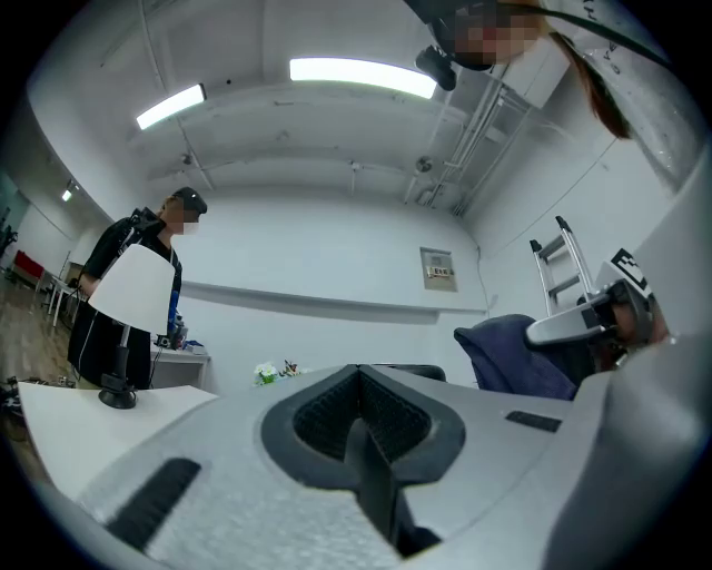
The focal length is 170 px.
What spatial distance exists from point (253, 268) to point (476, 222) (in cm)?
311.1

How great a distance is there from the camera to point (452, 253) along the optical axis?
210.3 cm

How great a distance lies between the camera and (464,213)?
240.4cm

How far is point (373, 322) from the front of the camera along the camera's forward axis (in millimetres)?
1749

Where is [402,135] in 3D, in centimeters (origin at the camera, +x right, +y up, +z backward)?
(57.1, 184.6, -166.0)

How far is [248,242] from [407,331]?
6.976 ft

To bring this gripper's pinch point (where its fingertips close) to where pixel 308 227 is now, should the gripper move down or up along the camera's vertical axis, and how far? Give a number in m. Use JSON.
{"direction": "up", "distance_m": 0.729}

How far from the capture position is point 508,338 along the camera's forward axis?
0.129 m

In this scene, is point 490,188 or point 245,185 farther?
point 245,185

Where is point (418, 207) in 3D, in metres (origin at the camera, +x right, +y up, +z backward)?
(0.957, 1.153, -2.362)

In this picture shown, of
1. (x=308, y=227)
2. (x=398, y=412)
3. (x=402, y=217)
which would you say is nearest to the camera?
(x=398, y=412)

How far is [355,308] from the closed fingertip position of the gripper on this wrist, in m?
1.681

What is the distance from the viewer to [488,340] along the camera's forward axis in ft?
0.473

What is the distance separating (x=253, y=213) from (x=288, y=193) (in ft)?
1.912

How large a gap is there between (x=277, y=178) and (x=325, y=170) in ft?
2.443

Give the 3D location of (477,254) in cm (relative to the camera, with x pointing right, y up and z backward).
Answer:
(177.2, 41.4, -212.4)

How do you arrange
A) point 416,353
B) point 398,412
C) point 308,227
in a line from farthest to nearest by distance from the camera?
point 308,227
point 416,353
point 398,412

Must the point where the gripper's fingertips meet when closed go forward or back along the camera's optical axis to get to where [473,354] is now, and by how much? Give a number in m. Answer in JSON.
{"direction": "forward", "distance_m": 0.045}

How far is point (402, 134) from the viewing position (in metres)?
1.648

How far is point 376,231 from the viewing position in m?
2.063

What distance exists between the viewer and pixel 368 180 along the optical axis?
2.171m

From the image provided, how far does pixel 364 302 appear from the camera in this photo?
5.571 ft

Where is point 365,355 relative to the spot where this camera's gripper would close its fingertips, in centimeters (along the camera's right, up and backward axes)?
(8.3, -68.6, -150.4)

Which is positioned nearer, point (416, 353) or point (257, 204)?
point (416, 353)

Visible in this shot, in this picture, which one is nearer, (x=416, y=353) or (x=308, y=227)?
(x=416, y=353)

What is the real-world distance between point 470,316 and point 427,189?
1.869m

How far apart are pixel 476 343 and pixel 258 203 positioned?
106.20 inches
